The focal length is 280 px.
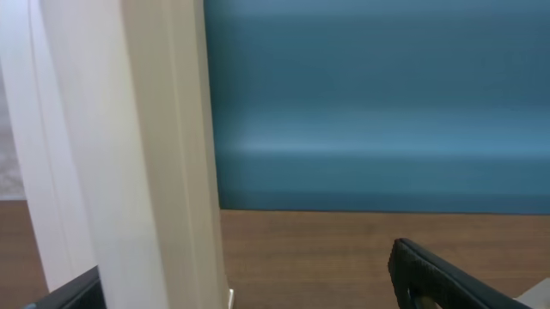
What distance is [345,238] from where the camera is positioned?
360mm

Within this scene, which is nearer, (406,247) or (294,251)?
(406,247)

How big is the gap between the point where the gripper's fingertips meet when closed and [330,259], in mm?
257

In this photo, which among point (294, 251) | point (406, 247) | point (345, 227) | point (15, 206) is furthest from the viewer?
point (15, 206)

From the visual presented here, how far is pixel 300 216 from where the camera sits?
399 millimetres

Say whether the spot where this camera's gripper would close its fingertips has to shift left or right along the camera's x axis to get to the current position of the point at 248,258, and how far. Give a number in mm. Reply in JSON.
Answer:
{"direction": "left", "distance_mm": 29}

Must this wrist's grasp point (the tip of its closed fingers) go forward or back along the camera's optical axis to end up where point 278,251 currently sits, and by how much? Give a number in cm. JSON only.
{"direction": "forward", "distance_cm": 24.5}

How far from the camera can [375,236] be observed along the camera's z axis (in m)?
0.361

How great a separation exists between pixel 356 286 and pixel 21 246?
41.6cm

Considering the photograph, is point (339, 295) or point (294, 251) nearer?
point (339, 295)

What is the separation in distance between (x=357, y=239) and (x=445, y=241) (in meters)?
0.109

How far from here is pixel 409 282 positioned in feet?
0.262

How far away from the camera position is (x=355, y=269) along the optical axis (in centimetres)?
31.6

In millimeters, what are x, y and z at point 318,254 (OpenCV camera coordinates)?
(54, 118, 337)

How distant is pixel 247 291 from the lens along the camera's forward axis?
0.976ft

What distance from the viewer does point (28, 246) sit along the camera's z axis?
35.9 centimetres

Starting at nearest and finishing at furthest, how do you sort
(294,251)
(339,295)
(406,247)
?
1. (406,247)
2. (339,295)
3. (294,251)

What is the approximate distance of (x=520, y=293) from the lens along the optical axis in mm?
287

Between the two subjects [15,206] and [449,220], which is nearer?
[449,220]

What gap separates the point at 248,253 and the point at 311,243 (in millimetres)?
79

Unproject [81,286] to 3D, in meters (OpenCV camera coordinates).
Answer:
(-0.047, 0.032, 0.068)

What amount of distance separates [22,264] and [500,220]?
2.003ft

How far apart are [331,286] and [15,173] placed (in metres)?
0.482

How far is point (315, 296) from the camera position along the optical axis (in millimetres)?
289

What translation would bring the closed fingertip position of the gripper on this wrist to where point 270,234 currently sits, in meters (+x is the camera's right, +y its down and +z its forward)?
(-0.004, 0.072, 0.271)

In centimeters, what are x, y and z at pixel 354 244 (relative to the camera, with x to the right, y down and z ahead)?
(10.2, 11.0, 35.1)

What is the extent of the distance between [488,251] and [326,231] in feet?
0.628
